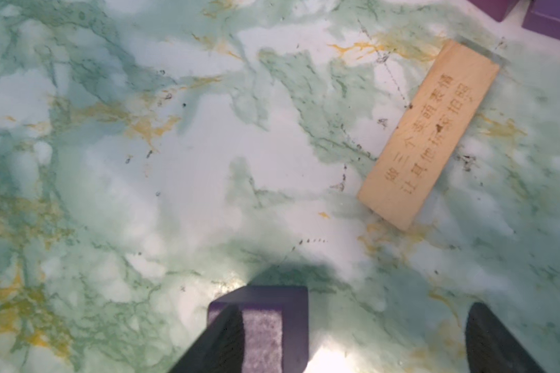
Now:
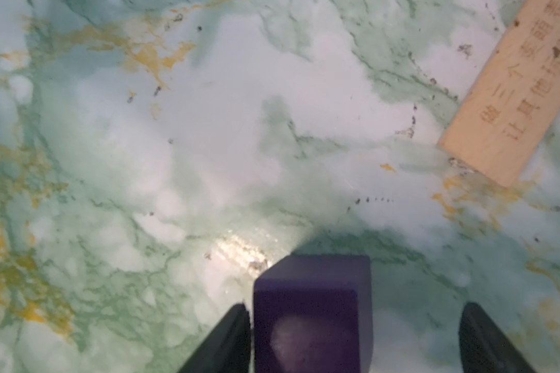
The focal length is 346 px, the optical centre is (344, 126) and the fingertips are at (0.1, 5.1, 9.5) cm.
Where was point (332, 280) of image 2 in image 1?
[280, 305]
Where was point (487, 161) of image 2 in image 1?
[389, 211]
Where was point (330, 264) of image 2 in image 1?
[278, 292]
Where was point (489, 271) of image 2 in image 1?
[400, 298]
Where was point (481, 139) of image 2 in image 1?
[385, 193]
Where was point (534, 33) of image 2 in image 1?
[423, 114]
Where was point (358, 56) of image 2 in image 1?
[303, 127]
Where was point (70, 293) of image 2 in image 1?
[71, 321]
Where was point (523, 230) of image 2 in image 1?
[426, 264]
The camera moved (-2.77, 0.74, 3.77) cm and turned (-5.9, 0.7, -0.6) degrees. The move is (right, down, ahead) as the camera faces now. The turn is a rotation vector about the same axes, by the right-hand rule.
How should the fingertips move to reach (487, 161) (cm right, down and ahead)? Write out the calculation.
Same point in image 1: (389, 211)
Lens distortion: small
Without the rotation = (389, 211) rotated by (5.9, -0.7, 0.6) degrees = (383, 174)
Disparity in x = 383 - 487 = -104 px
Pixels from centre = 383 - 344 = 39 px
Depth = (focal length * move right - pixels from centre * move ahead) / disparity = (346 * (-2.77) - 39 * 3.77) / (-104) = (-958.42 - 147.03) / (-104) = -1105.45 / (-104) = 10.6 cm
Right of the camera = (x - centre x) * depth / focal length = (487 - 344) * 10.6 / 346 = 4.4 cm
Down from the camera = (y - centre y) * depth / focal length = (161 - 126) * 10.6 / 346 = 1.1 cm
From the fingertips = (right, down, depth) - fingertips = (4.4, 1.1, 10.6) - (0.1, 5.1, 9.5) = (4.3, -4.0, 1.1) cm
Between the fingers? no
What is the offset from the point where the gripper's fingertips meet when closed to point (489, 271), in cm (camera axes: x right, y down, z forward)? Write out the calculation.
Same point in image 1: (400, 298)
Lens distortion: small
Without the rotation = (400, 298) rotated by (5.9, -0.7, 0.6) degrees = (392, 256)
Disparity in x = 392 - 489 = -97 px
Pixels from centre = 392 - 344 = 48 px
Depth = (focal length * move right - pixels from centre * move ahead) / disparity = (346 * (-2.77) - 48 * 3.77) / (-97) = (-958.42 - 180.96) / (-97) = -1139.38 / (-97) = 11.7 cm
Right of the camera: about 4.9 cm
Down from the camera: about 4.6 cm
From the fingertips = (right, down, depth) - fingertips = (4.9, 4.6, 11.7) - (0.1, 5.1, 9.5) = (4.8, -0.5, 2.2) cm
Between the fingers? no
